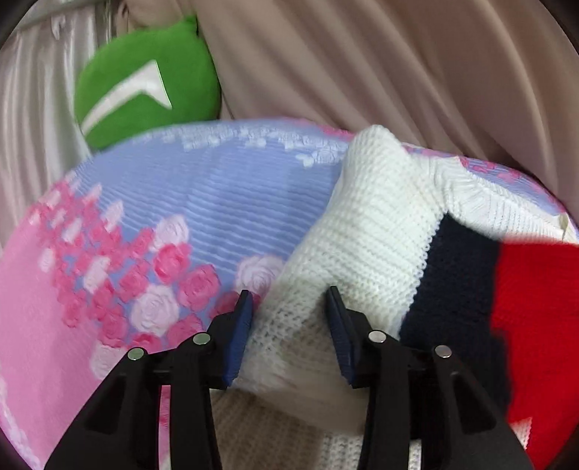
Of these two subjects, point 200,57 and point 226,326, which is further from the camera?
point 200,57

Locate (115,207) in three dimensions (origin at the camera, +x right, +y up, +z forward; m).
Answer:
(-0.184, 0.029, 0.192)

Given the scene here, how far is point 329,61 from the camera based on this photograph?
0.803ft

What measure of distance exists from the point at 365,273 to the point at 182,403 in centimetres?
9.8

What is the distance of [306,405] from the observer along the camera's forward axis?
84mm

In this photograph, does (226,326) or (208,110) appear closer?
(226,326)

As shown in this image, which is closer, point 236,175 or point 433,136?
point 236,175

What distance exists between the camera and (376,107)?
27.2 centimetres

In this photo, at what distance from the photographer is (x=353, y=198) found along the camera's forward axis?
12.0cm

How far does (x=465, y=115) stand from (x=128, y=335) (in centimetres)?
42.5

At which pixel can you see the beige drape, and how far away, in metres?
(381, 68), 0.222 metres

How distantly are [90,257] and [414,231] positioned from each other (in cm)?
26.3

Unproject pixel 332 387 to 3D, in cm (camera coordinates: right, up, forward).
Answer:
(1.9, -6.7, 8.3)

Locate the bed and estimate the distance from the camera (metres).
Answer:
(198, 221), 0.163 metres

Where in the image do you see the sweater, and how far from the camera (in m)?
(377, 236), 0.115 m

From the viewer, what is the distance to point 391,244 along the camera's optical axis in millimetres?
117

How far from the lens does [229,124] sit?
26.6cm

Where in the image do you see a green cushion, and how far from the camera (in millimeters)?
(146,83), 277 millimeters

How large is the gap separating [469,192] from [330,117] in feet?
0.767

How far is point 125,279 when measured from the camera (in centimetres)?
13.7

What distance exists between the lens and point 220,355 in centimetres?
6.9
